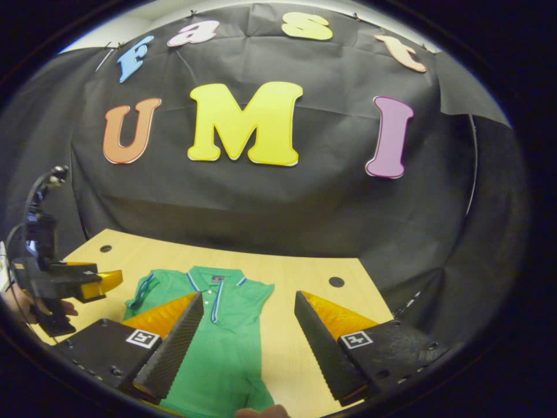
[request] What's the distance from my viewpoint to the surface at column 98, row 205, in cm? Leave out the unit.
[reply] 55.5
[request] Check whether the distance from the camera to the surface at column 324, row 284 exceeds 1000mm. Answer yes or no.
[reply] No
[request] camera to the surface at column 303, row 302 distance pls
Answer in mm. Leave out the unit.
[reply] 121
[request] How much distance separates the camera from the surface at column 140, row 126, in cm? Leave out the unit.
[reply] 46.4
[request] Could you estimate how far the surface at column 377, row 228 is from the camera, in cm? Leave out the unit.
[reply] 60.9
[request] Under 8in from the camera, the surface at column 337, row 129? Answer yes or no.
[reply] No
